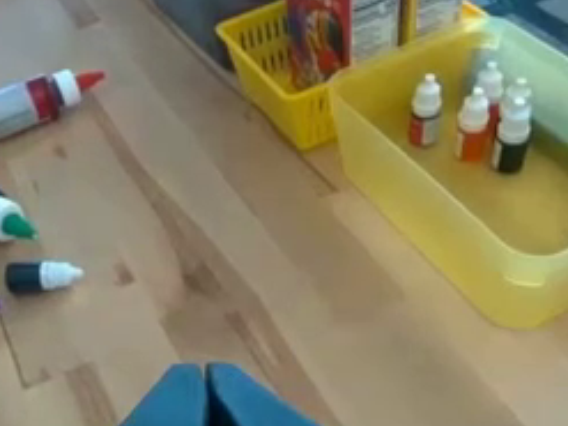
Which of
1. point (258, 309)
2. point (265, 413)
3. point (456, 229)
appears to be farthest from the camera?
point (258, 309)

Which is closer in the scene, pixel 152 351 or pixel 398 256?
pixel 152 351

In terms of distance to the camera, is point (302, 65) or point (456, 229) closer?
point (456, 229)

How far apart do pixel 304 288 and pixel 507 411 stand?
0.414 feet

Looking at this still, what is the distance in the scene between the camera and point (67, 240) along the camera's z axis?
1.586ft

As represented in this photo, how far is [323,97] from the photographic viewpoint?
19.39 inches

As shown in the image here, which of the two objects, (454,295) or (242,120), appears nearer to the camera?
(454,295)

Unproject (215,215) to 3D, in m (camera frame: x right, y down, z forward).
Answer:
(-0.047, 0.002, 0.492)

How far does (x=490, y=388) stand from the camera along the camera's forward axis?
1.284ft

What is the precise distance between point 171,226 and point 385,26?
184 mm

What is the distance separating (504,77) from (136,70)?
285mm

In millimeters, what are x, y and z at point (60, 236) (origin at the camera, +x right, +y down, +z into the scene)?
(-151, 15, 487)

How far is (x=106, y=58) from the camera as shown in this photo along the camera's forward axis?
64.0 centimetres

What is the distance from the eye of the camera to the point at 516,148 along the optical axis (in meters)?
0.487

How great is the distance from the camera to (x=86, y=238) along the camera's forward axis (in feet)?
1.588

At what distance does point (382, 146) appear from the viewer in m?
0.440

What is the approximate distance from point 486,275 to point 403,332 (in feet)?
0.173

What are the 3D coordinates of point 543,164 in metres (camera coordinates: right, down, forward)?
(0.157, -0.028, 0.504)

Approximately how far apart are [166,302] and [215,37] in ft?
0.810

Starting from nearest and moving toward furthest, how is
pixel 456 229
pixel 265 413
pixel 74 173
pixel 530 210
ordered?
pixel 265 413 < pixel 456 229 < pixel 530 210 < pixel 74 173

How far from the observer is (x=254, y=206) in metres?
0.497

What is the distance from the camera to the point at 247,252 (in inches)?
18.38

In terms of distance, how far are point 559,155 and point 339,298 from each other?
0.168 metres
